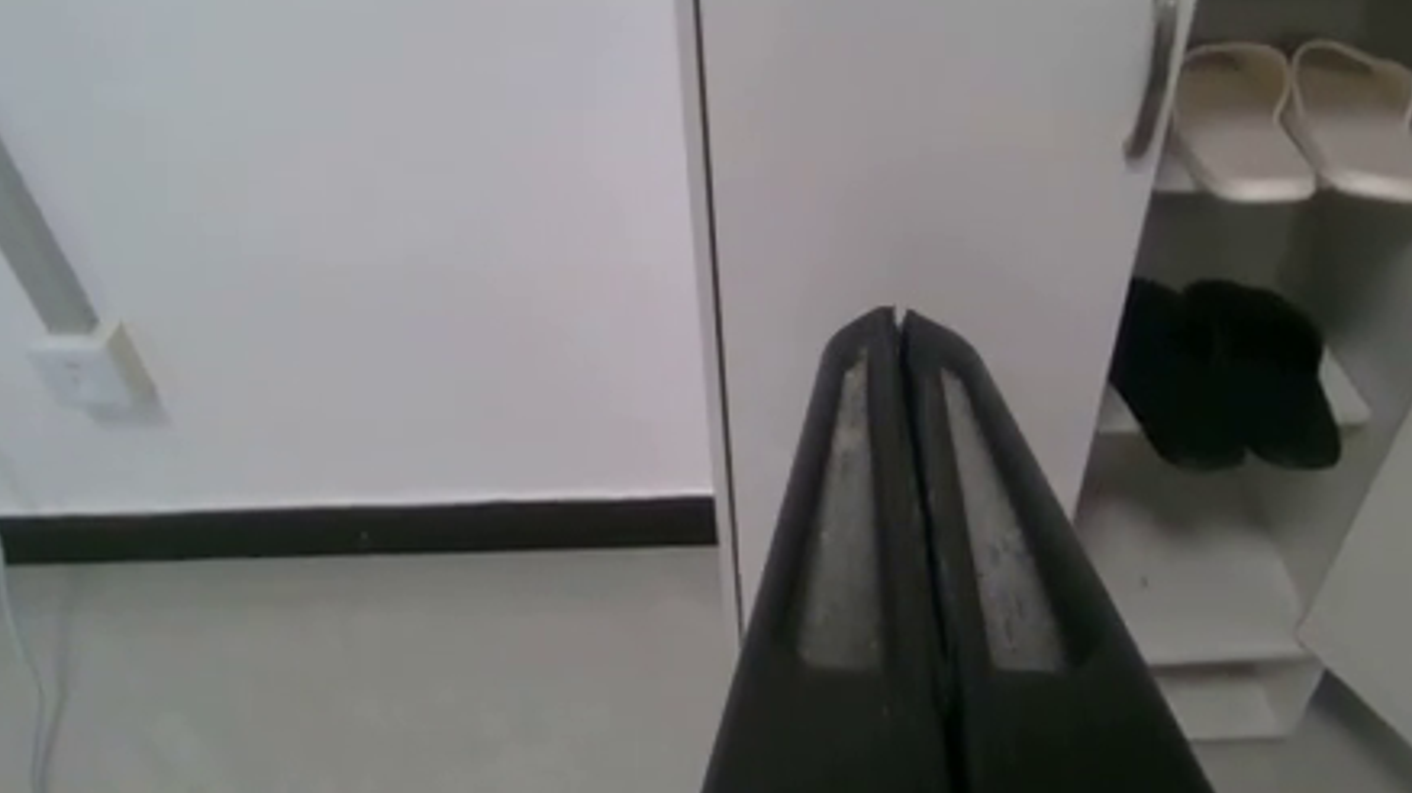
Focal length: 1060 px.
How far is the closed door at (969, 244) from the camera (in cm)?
58.4
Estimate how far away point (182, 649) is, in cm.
102.7
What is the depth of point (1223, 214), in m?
0.891
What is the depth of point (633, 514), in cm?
107.7
